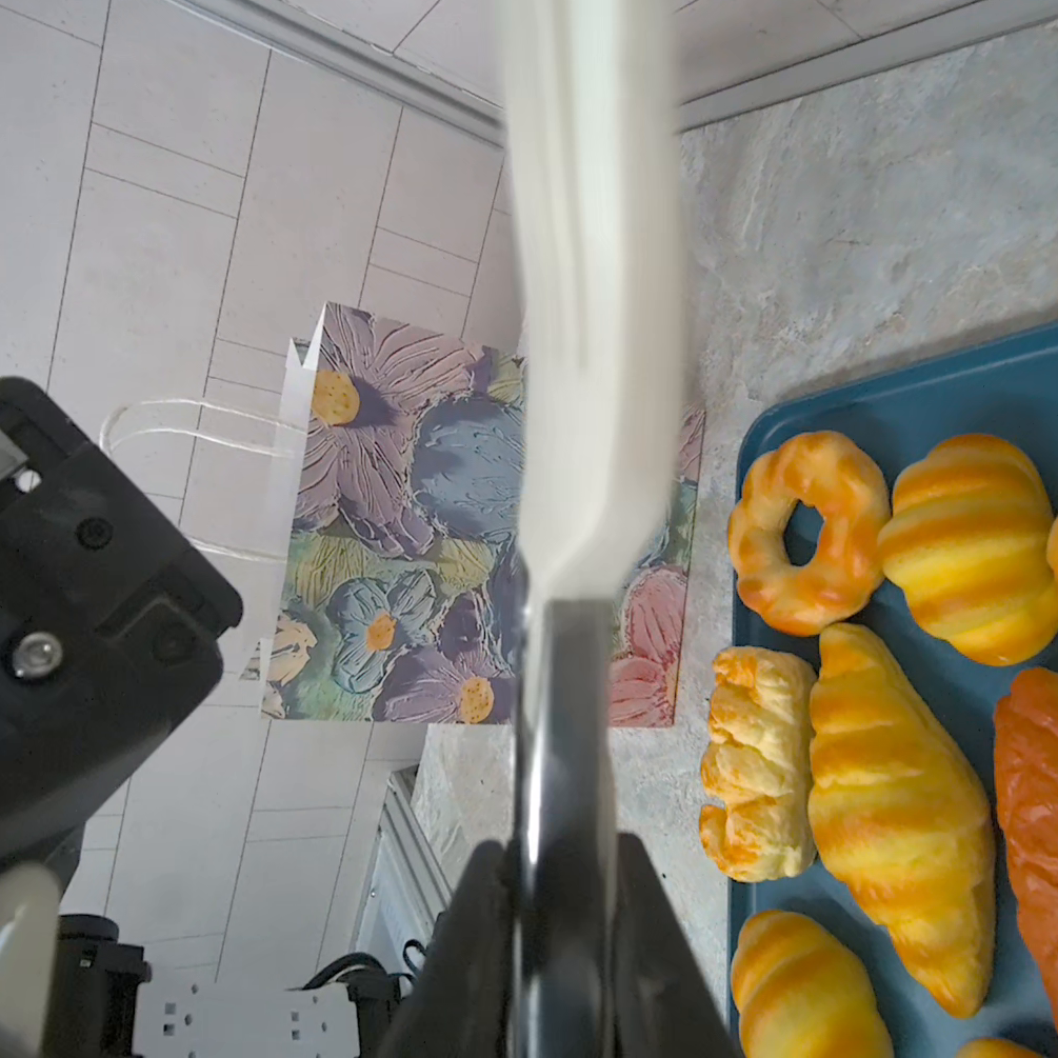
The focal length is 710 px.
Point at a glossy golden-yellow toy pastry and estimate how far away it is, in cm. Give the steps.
Position in the image: (898, 797)
Endpoints: (830, 871), (972, 769)
Size in the image = √((972 − 830)² + (871 − 769)²) = 175 px
Physical size ≈ 7.4 cm
Depth = focal length × physical size ÷ size in the image = 710 × 7.4 ÷ 175 = 30.0 cm
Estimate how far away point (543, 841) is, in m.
0.074
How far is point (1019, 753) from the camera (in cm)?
26.9
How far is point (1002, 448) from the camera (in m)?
0.306
